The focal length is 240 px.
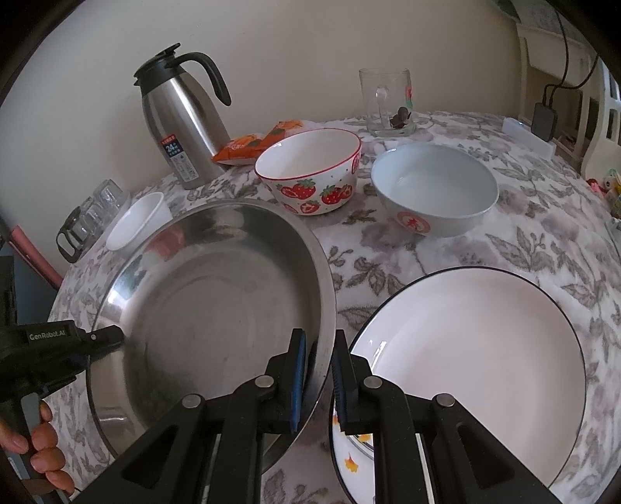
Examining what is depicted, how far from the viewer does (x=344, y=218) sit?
237 millimetres

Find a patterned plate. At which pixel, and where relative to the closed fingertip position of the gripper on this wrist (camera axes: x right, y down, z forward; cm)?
(349, 454), offset (1.8, 6.4, -2.5)

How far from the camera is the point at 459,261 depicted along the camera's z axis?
176 mm

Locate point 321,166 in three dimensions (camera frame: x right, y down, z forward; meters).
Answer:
(0.008, -0.130, 0.269)

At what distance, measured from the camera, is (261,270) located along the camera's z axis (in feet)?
0.588

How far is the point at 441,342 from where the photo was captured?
5.69 inches

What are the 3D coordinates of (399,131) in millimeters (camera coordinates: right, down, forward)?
(136, -228, 318)

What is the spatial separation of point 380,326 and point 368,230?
0.110 meters

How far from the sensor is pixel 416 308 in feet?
0.477

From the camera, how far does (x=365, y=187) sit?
258 mm

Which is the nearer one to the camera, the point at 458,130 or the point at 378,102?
the point at 378,102

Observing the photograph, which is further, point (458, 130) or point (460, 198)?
point (458, 130)

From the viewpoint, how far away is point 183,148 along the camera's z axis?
31.4cm

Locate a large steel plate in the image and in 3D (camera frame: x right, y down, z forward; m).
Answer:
[209,310], at (-0.085, 0.030, 0.177)

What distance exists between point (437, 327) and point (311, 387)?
3.90 inches

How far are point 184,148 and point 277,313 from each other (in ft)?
1.126

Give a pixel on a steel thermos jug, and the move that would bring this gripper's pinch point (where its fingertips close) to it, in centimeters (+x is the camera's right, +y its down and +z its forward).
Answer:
[182,124], offset (-21.8, -28.0, 15.9)

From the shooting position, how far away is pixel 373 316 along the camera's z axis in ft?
0.463

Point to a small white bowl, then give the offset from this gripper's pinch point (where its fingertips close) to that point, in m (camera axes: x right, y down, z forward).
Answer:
(136, 221), offset (-0.293, -0.121, 0.173)

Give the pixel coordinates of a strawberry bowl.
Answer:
[310,170]

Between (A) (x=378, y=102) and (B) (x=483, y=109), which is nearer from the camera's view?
(A) (x=378, y=102)

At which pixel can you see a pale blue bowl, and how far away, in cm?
(434, 190), 20.3 cm

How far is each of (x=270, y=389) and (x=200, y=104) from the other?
427 mm
